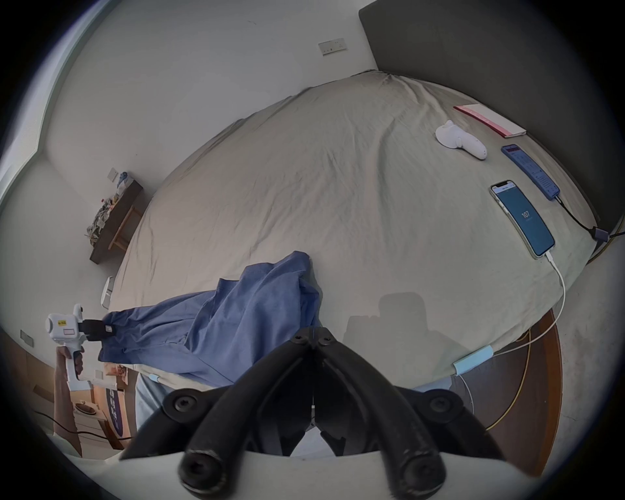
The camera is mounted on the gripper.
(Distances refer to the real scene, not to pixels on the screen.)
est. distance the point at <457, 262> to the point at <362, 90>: 84.1 cm
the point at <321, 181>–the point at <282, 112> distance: 71.8 cm
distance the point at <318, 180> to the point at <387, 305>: 27.4 cm
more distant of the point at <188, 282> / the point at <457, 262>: the point at <188, 282>
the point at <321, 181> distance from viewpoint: 35.6 cm
